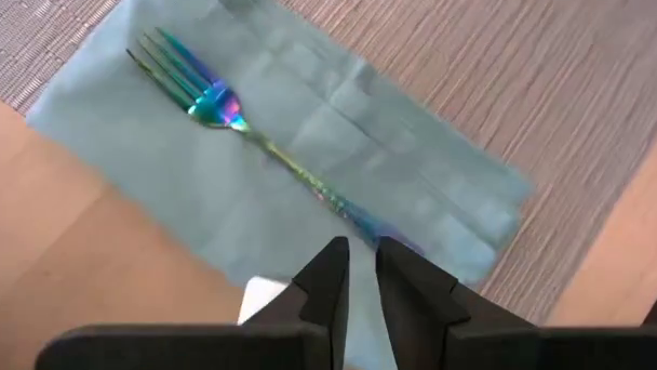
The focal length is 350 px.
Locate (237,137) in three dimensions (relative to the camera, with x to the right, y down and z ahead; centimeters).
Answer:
(-4.7, -2.4, 18.0)

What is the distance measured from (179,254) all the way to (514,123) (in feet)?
0.696

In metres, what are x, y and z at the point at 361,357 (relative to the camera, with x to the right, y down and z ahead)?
(0.019, 0.097, 0.193)

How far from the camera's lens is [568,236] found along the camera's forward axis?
0.223m

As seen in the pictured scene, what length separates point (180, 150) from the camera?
0.578 feet

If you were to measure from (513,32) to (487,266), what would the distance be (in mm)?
147

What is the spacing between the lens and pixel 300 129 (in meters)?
0.187

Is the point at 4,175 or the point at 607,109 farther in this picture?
the point at 607,109

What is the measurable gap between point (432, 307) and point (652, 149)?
0.268m

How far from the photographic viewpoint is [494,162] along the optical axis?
0.215 metres

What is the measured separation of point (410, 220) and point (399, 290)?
120mm

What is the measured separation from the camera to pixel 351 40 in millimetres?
201

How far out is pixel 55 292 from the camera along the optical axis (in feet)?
0.572

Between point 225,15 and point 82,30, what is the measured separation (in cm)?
7.5

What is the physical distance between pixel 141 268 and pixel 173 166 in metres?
0.056

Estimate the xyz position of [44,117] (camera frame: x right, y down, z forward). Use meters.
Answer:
(-0.142, -0.034, 0.175)

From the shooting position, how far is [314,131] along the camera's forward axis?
189 millimetres

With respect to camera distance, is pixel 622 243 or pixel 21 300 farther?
pixel 622 243

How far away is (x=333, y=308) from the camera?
63 millimetres

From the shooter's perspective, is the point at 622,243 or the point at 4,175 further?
the point at 622,243

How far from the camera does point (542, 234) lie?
22.0 centimetres
